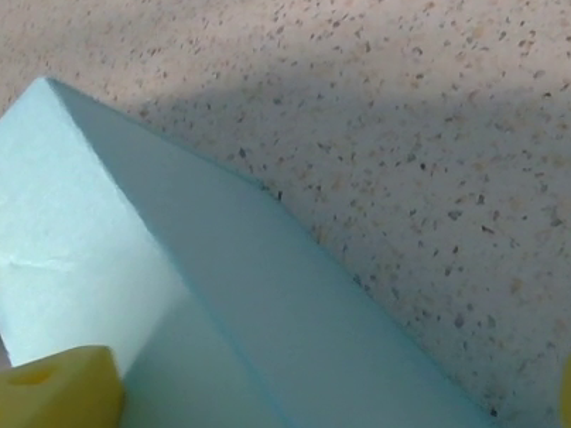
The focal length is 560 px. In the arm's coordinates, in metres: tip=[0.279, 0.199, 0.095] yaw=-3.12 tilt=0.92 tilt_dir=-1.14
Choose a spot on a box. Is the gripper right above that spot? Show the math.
Box: pixel (232, 310)
Going straight down, the gripper lands at: (478, 378)
Error right in the image ≈ -0.019 m
Error up in the image ≈ 0.011 m
Image right, in the arm's axes = (cos(yaw), sin(yaw)) = (cos(-3.12), sin(-3.12)) = (-1.000, -0.022)
Image up, in the arm's axes = (-sin(yaw), cos(yaw)) = (0.022, -1.000)
Move = error right × image right + error up × image up = -0.019 × (-1.000, -0.022) + 0.011 × (0.022, -1.000) = (0.019, -0.011) m
Target = tip + move = (0.279, 0.199) + (0.019, -0.011) = (0.298, 0.188) m
Distance to move = √(0.019² + (-0.011)²) = 0.022 m
Lined up (within 0.02 m)? 0.022 ≥ 0.02, so no
